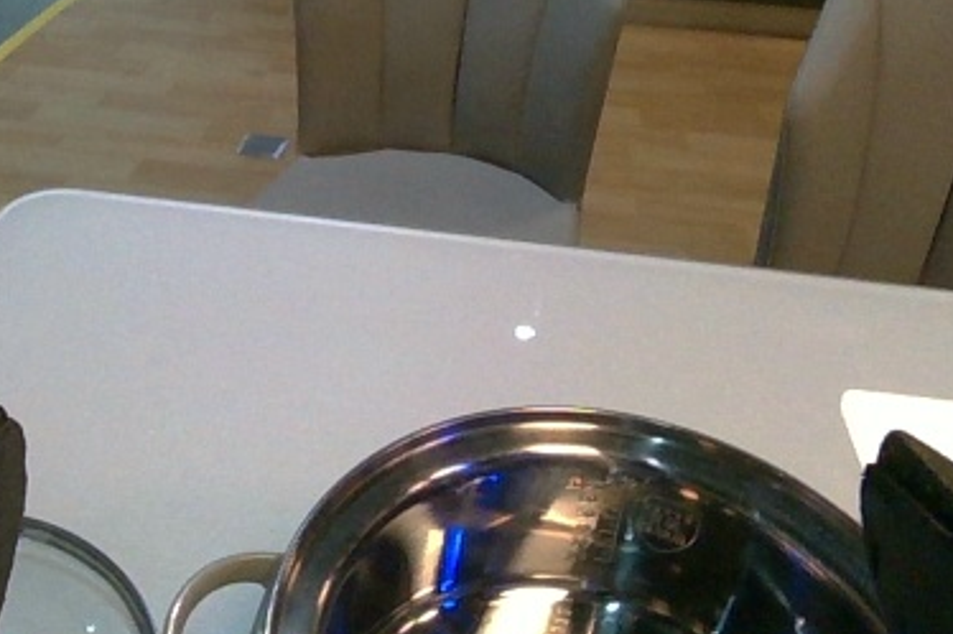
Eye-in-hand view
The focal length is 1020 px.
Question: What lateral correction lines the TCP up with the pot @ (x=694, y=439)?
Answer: To be in line with the pot @ (x=694, y=439), the fingertips should slide 130mm right.

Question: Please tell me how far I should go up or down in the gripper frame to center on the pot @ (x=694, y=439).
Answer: In gripper coordinates, the vertical correction needed to align with the pot @ (x=694, y=439) is 202mm down.

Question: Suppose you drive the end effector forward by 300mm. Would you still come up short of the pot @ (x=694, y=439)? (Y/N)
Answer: N

